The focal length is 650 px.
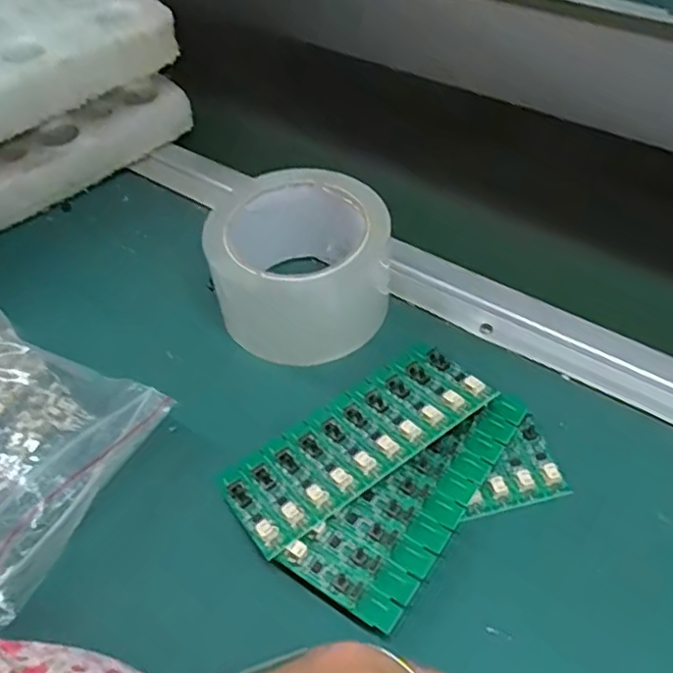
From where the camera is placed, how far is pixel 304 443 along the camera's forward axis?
331 millimetres

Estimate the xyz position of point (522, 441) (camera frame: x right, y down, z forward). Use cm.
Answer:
(9.7, 5.5, 34.1)

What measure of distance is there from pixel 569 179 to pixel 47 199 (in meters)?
0.381

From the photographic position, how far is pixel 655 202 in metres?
0.483

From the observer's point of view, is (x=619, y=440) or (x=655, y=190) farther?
(x=655, y=190)

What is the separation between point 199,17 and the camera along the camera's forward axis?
0.498 m

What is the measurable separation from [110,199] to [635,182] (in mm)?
395

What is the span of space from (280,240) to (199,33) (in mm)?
218

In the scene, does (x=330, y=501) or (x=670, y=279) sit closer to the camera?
(x=330, y=501)

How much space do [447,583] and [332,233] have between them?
21.7cm

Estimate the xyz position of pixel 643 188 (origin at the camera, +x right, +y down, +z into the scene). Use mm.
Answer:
(225, -108, 480)

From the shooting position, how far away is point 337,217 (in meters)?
0.408

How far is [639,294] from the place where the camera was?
1.592 ft

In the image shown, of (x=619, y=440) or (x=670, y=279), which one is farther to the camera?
(x=670, y=279)

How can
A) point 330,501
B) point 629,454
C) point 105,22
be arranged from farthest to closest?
1. point 105,22
2. point 629,454
3. point 330,501

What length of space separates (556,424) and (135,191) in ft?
1.183

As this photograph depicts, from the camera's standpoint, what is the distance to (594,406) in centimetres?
35.5

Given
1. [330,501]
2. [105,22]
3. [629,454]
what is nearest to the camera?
[330,501]

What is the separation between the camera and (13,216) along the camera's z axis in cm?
46.9

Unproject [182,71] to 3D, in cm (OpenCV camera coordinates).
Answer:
(-11.9, -20.6, 50.7)

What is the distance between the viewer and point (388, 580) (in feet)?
0.930

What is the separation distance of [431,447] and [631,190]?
0.281 m

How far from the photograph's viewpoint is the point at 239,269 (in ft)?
1.180
